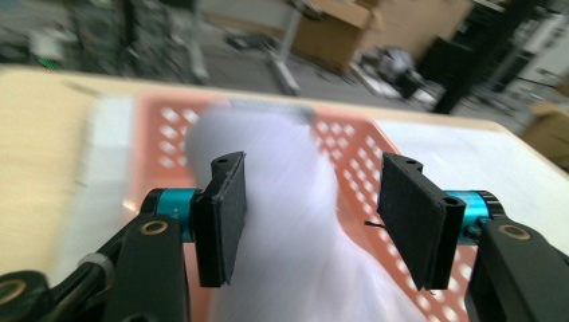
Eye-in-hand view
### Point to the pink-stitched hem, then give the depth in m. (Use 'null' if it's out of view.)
null

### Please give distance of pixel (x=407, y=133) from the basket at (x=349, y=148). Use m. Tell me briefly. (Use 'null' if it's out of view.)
Around 0.24 m, point to point.

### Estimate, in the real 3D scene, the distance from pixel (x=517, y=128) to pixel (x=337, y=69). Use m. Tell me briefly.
Close to 1.95 m.

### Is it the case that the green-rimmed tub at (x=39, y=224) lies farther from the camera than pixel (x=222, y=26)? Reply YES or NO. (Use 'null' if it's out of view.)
null

